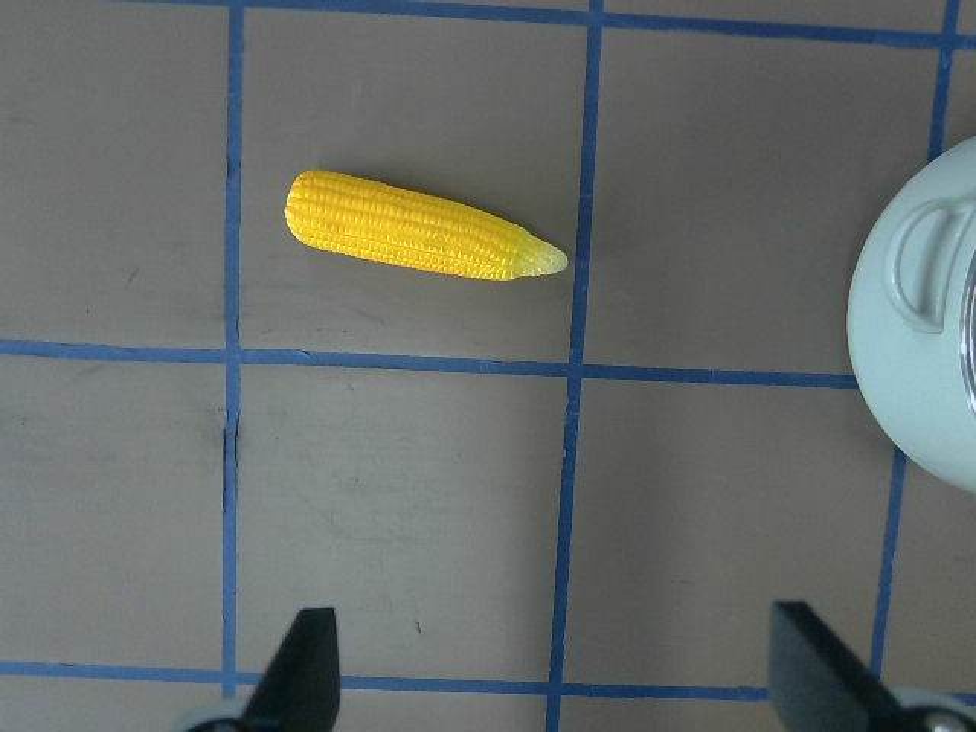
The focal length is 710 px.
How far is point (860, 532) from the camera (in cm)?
51.8
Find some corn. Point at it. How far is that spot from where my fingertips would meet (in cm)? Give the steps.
Where the fingertips would meet: pixel (546, 621), depth ~ 16.0 cm
Corn: pixel (368, 220), depth ~ 44.1 cm
Ahead = object depth - fingertip depth = 44.1 - 16.0 = 28.1 cm
Right of the fingertips ~ -9.1 cm
Down from the fingertips ~ -14.9 cm
Distance = sqrt(ahead**2 + right**2 + down**2) = sqrt(28.1**2 + (-9.1)**2 + (-14.9)**2) = 33.1 cm
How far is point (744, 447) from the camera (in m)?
0.509
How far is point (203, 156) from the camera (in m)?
0.481
